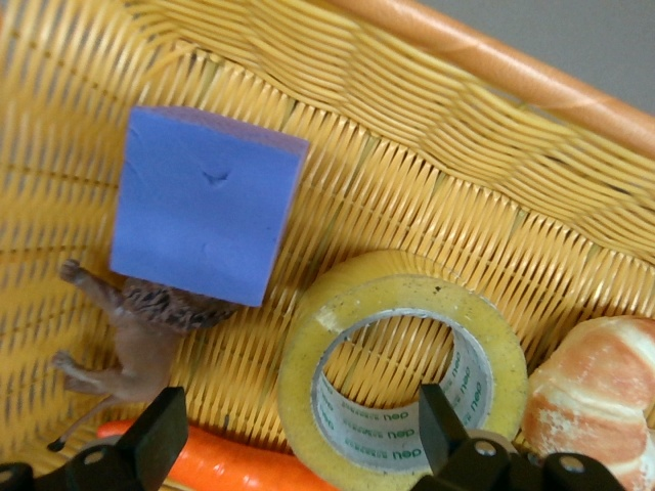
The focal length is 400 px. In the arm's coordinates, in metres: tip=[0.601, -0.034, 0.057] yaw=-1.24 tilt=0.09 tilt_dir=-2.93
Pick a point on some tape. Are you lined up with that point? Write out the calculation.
Tape: at (360, 447)
Going straight down, the gripper lands at: (304, 383)
Gap right in the picture ≈ 0.025 m
Gap up in the picture ≈ -0.047 m
Picture right, in the arm's axes = (cos(yaw), sin(yaw)) = (cos(-1.24), sin(-1.24)) = (0.325, -0.946)
Picture up, in the arm's axes = (-sin(yaw), cos(yaw)) = (0.946, 0.325)
Move = gap right · picture right + gap up · picture up = 0.025 · (0.325, -0.946) + (-0.047) · (0.946, 0.325) = (-0.036, -0.039) m
Target = tip + move = (0.601, -0.034) + (-0.036, -0.039) = (0.565, -0.073) m
Distance to move = √((-0.036)² + (-0.039)²) = 0.053 m
Lined up (within 0.02 m)? 0.053 ≥ 0.02, so no
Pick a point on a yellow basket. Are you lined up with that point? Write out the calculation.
Yellow basket: at (461, 153)
Going straight down, the gripper lands at: (304, 383)
Gap right in the picture ≈ 0.068 m
Gap up in the picture ≈ 0.096 m
Picture right, in the arm's axes = (cos(yaw), sin(yaw)) = (cos(-1.24), sin(-1.24)) = (0.325, -0.946)
Picture up, in the arm's axes = (-sin(yaw), cos(yaw)) = (0.946, 0.325)
Move = gap right · picture right + gap up · picture up = 0.068 · (0.325, -0.946) + 0.096 · (0.946, 0.325) = (0.113, -0.033) m
Target = tip + move = (0.601, -0.034) + (0.113, -0.033) = (0.714, -0.067) m
Distance to move = √(0.113² + (-0.033)²) = 0.118 m
Lined up (within 0.02 m)? 0.118 ≥ 0.02, so no
